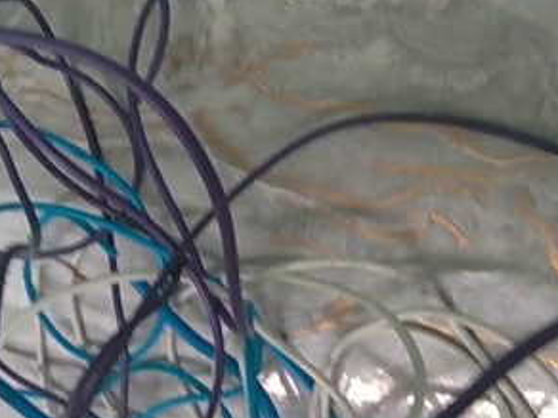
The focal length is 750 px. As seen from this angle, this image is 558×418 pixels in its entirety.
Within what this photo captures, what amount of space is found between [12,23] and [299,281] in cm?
9.1

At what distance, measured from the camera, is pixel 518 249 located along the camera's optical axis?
0.437 ft

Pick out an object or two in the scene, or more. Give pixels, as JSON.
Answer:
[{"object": "cables", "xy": [106, 323]}, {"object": "blue cable", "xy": [21, 403]}, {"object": "dark purple cable", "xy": [490, 128]}]

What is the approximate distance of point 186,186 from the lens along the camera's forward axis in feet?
0.529

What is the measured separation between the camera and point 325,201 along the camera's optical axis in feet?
0.485

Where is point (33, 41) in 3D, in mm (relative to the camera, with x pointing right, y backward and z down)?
(-54, -161, -37)

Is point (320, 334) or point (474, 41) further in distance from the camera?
point (320, 334)

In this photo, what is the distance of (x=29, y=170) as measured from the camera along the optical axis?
181mm

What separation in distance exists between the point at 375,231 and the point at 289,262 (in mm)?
20

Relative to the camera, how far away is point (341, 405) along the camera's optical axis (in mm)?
155

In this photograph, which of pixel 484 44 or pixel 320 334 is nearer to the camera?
pixel 484 44

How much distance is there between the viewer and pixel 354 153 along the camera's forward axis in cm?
14.3

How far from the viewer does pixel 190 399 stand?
0.173m

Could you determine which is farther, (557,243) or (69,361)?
(69,361)

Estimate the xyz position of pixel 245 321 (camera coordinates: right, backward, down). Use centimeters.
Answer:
(-0.7, -15.6, 2.3)

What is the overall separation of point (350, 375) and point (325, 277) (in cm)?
2.1

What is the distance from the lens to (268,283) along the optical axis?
15.8cm

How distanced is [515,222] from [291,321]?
51 mm
